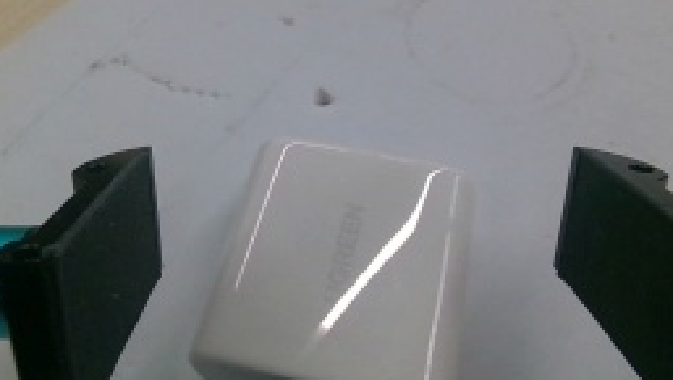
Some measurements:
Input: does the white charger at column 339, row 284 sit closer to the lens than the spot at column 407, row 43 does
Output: Yes.
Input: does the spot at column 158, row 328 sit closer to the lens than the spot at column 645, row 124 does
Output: Yes.
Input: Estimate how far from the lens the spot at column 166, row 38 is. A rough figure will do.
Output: ~7 inches.
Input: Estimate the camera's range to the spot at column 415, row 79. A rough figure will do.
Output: ~6 inches.
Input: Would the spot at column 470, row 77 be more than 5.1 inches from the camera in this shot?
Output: Yes.
